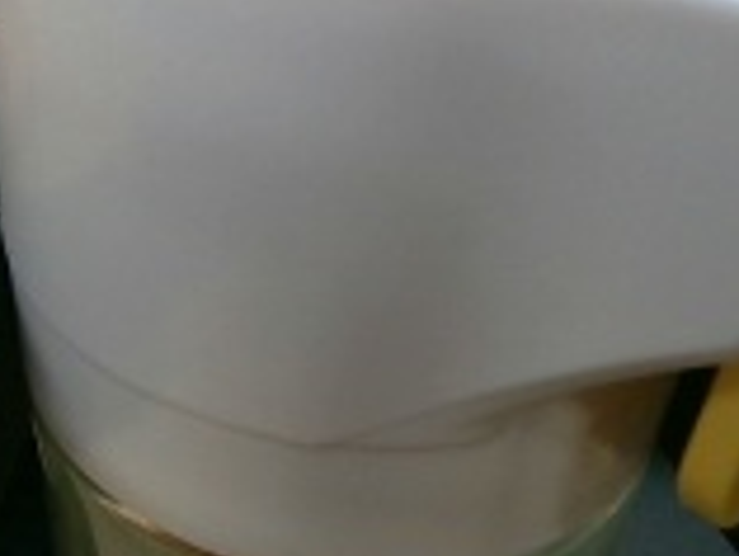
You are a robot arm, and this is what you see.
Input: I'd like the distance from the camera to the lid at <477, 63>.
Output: 1.7 inches.
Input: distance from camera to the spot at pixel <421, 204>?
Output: 1.9 inches.
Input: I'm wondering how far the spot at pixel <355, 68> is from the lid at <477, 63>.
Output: 0.2 inches.
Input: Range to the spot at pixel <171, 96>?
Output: 1.8 inches.
